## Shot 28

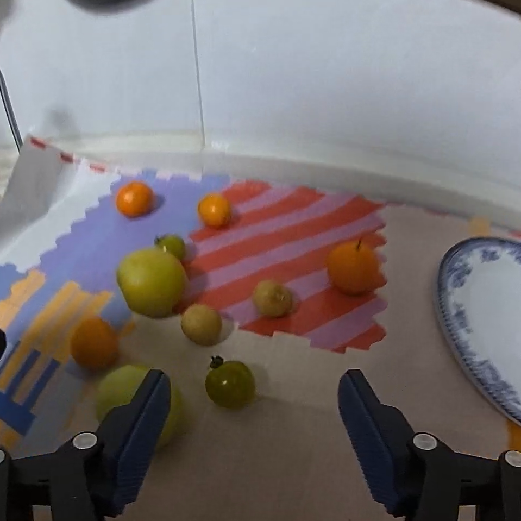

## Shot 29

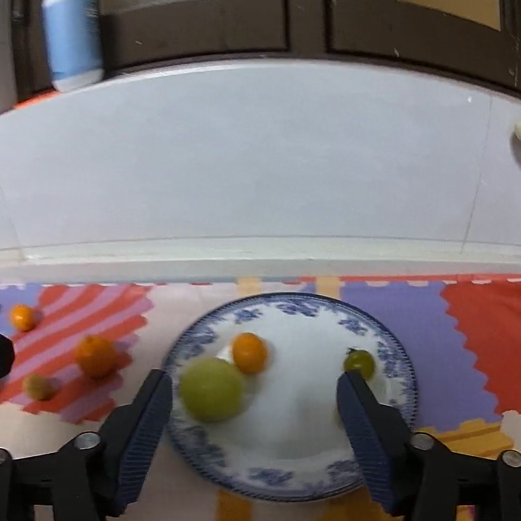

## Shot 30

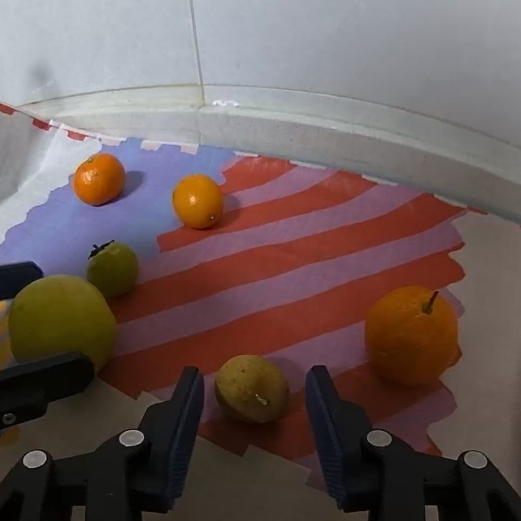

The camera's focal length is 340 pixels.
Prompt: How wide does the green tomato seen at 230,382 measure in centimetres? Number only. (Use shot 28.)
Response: 2.9

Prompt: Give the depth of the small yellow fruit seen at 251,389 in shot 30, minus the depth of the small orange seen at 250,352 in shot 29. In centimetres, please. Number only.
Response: -16.1

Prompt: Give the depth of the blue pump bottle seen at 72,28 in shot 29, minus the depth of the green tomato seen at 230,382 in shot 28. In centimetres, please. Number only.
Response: 5.4

